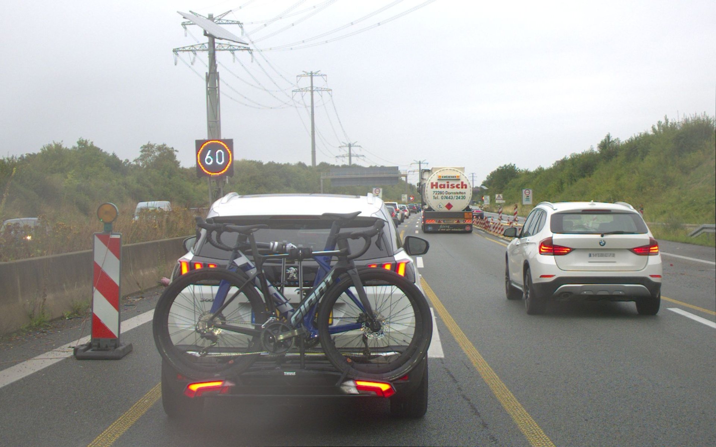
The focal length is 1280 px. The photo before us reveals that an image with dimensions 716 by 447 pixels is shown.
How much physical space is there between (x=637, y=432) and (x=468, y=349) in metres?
4.83

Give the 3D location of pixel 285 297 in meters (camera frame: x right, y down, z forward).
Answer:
(-0.43, 0.47, 7.70)

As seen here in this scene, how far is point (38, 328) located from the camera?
47.3 ft

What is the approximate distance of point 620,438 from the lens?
8313 mm

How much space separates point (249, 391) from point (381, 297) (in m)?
1.18

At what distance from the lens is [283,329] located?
810 cm

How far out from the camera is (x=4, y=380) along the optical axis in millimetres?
10741

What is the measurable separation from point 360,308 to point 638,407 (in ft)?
9.20

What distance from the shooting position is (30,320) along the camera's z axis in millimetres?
14426

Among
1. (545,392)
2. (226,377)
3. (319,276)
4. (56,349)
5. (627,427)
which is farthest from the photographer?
(56,349)

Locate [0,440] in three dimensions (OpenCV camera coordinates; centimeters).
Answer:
(-228, 141, 818)

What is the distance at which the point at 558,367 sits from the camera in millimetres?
11811

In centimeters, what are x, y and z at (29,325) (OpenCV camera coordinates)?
(-364, 118, 1426)

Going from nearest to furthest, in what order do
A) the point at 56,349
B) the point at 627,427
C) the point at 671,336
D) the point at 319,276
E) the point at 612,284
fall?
the point at 319,276 < the point at 627,427 < the point at 56,349 < the point at 671,336 < the point at 612,284

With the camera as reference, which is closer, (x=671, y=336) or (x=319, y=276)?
(x=319, y=276)

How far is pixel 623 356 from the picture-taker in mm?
12768

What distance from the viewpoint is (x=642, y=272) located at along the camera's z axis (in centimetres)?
1601

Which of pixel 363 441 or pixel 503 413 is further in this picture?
pixel 503 413

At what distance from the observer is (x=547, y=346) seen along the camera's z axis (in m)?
13.6

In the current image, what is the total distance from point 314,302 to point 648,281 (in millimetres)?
9086

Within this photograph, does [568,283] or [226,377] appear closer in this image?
[226,377]

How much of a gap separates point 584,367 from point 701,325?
16.3ft

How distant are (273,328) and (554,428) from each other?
7.69 ft
